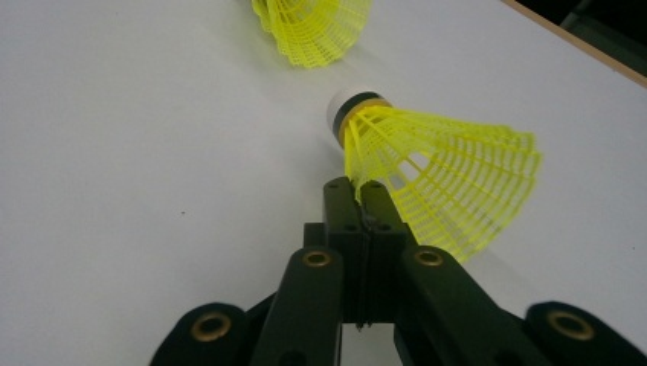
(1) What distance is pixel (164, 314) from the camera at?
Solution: I'd estimate 10.9 centimeters.
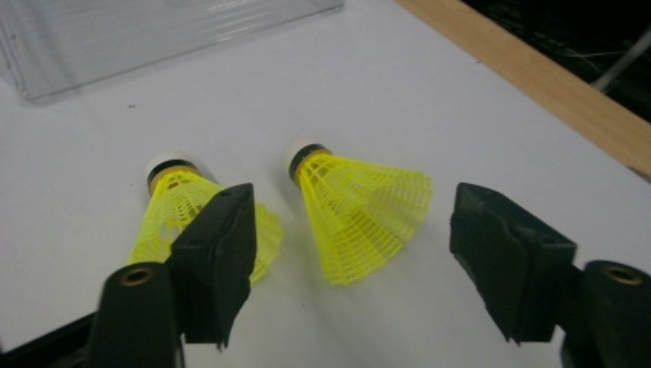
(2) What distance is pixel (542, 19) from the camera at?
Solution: I'd estimate 137.1 centimeters.
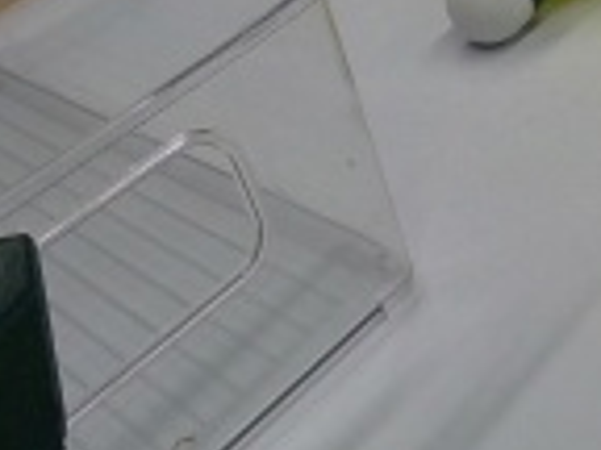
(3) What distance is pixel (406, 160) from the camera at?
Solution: I'd estimate 25.4 centimeters.
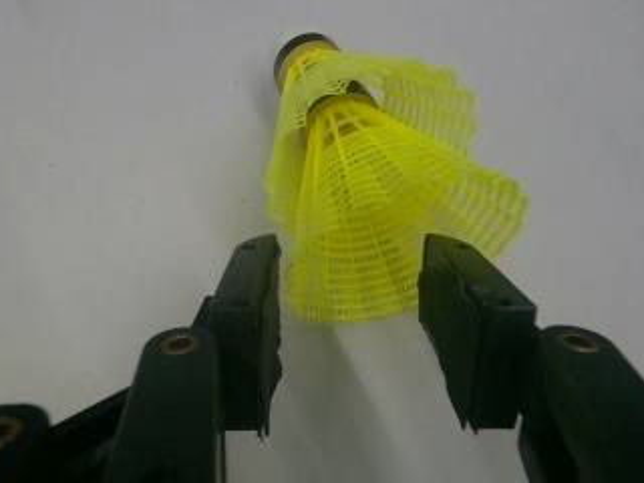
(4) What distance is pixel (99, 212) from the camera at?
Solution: I'd estimate 14.1 centimeters.
